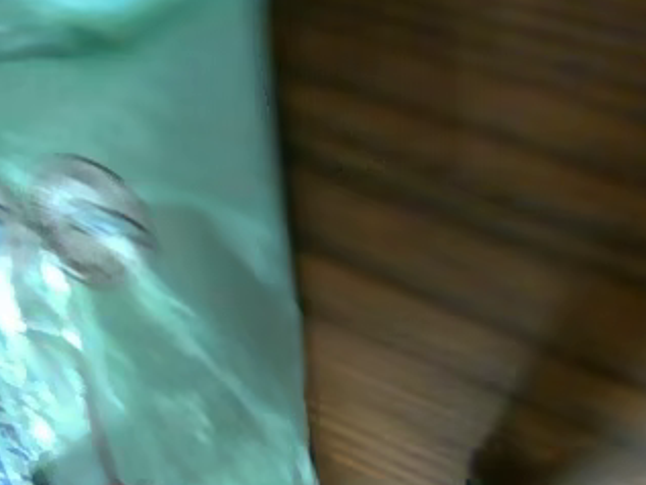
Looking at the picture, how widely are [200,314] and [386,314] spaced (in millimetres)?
25

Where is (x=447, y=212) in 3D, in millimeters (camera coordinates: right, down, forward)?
(14, -3, 79)

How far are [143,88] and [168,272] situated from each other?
21 mm

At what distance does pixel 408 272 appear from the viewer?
3.32 inches

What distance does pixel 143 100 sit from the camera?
74 millimetres

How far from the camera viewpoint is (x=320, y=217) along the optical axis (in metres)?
0.086

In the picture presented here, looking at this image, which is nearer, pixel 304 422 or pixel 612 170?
pixel 612 170

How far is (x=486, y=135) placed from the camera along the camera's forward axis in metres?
0.073

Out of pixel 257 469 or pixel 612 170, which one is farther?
pixel 257 469

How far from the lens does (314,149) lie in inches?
3.23

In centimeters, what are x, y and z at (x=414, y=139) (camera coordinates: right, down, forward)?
(1.0, -1.1, 7.7)

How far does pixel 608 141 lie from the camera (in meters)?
0.069

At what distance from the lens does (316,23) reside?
75mm

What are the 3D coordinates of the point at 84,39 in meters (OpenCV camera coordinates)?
(-0.027, -0.023, 0.074)

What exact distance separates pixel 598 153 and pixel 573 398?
0.031 metres

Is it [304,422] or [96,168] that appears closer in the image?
[96,168]

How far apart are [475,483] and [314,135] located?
5.4cm

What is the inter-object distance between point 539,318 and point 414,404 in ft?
0.074

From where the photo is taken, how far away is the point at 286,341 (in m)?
0.089

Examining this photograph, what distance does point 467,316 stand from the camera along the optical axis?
84mm
